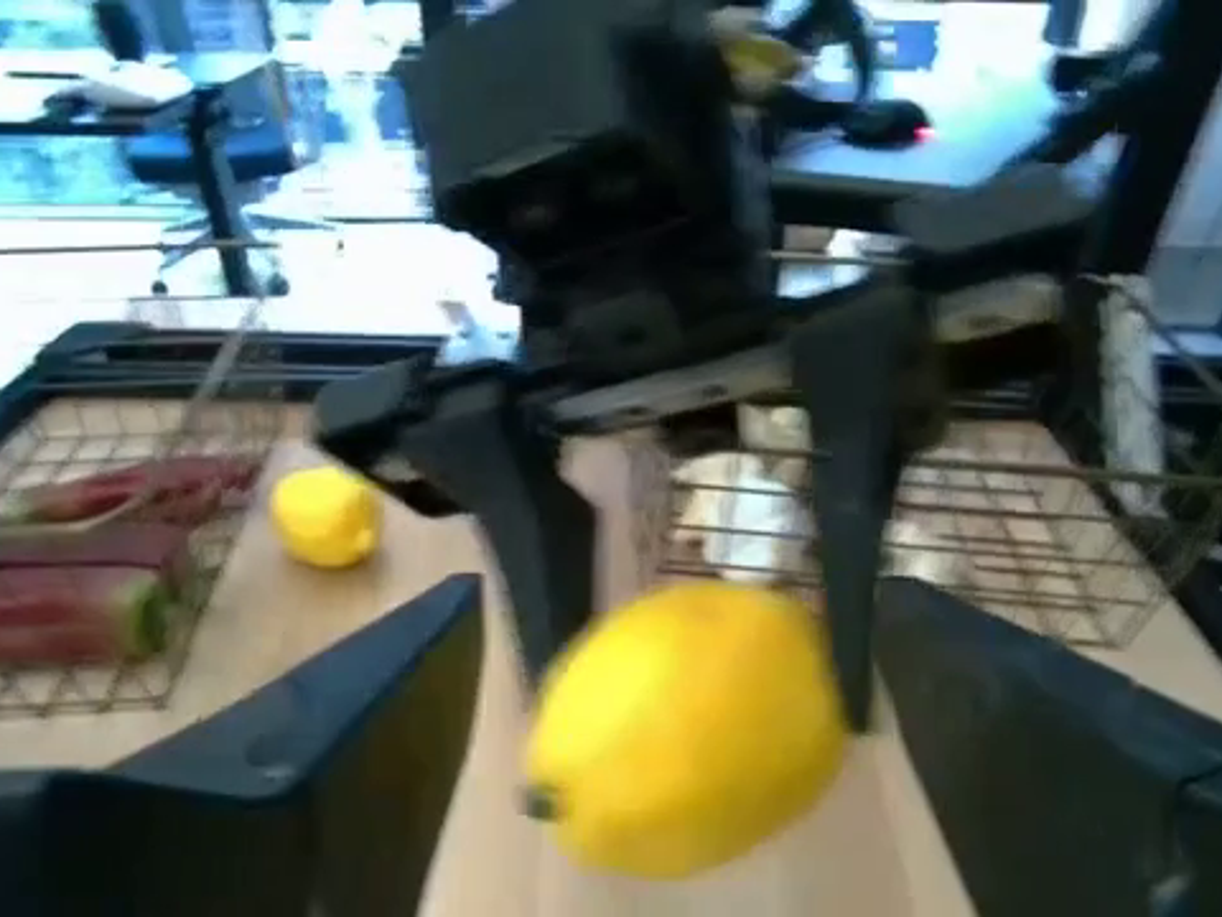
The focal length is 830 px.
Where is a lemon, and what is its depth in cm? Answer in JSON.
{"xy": [691, 727], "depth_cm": 14.2}
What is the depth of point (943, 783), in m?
0.089
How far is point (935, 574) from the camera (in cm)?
41.2
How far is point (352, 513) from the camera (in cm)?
43.2
